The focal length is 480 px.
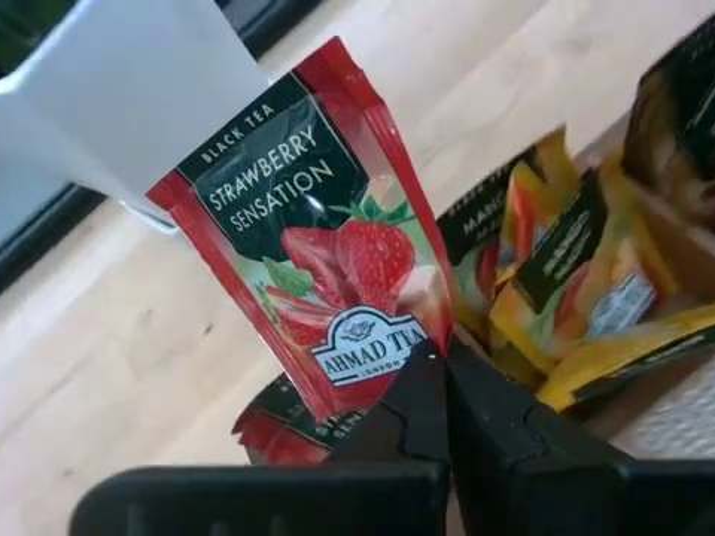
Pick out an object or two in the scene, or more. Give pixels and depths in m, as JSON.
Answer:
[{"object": "red strawberry tea sachet", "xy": [301, 244], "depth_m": 0.108}]

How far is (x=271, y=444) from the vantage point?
147 mm

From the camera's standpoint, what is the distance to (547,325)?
14.1 centimetres

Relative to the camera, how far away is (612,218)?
0.457ft

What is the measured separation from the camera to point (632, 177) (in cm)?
13.8

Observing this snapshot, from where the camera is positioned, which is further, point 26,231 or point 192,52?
point 26,231

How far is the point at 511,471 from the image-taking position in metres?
0.06

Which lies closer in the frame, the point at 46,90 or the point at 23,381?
the point at 46,90

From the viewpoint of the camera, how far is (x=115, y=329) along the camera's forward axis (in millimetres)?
315

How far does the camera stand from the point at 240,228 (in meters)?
0.11

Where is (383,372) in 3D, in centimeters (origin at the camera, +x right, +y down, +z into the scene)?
(0.6, 2.5, 11.3)

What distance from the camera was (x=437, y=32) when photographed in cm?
30.9

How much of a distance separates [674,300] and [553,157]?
6.2 cm

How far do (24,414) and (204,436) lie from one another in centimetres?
14.6

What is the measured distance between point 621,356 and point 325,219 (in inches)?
3.36

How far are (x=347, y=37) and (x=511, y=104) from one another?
143 mm

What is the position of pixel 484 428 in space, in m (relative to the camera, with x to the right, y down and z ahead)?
(0.018, 0.023, 0.068)

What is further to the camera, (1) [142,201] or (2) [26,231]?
(2) [26,231]
